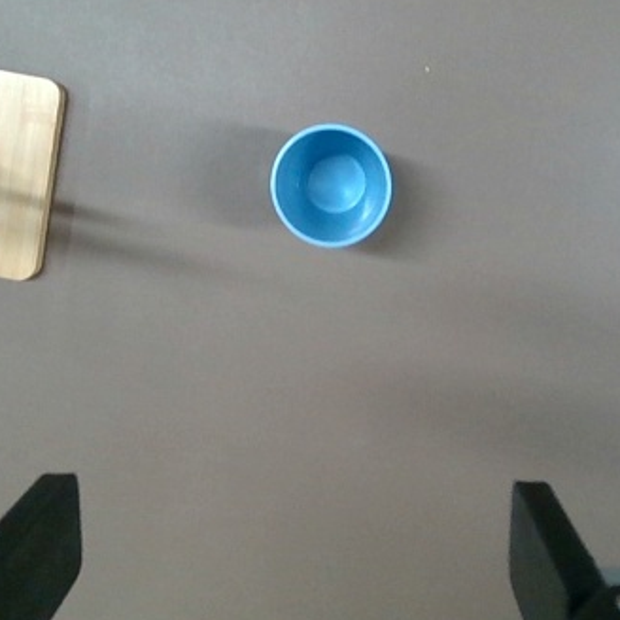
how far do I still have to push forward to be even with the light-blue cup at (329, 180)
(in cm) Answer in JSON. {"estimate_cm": 41}
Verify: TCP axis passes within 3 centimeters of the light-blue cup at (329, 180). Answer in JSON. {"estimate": false}
